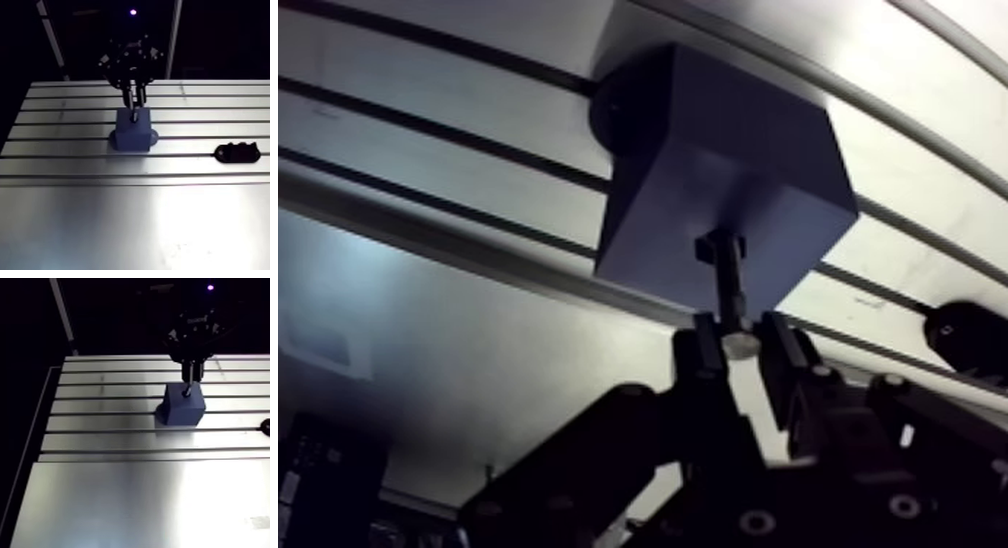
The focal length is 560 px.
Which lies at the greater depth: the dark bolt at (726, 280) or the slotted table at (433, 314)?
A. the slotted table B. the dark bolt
A. the slotted table
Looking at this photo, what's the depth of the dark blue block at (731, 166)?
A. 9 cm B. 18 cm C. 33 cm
B. 18 cm
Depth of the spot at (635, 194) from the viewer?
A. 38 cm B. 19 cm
B. 19 cm
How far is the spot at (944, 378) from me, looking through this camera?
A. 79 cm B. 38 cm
B. 38 cm
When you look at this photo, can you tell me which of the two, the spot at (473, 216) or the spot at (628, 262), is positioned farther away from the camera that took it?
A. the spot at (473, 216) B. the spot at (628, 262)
A. the spot at (473, 216)
